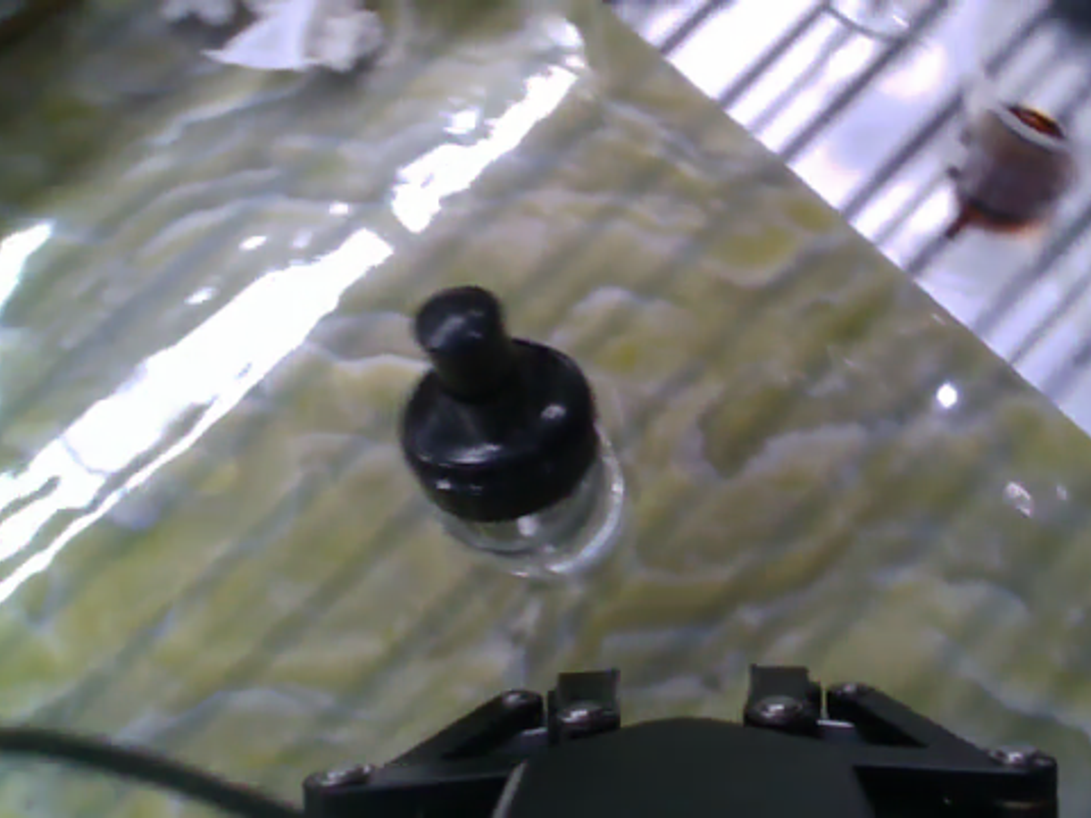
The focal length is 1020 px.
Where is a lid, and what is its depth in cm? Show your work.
Location: (498, 423)
Endpoints: (407, 404), (592, 404)
Size in pixels = 592 - 407 = 185 px
True size ~ 5.9 cm
Distance from the camera = focal length * true size / size in pixels = 1020 * 5.9 / 185 = 32.5 cm
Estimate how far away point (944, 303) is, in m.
0.46
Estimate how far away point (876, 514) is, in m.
0.43
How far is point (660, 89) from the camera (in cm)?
48.4
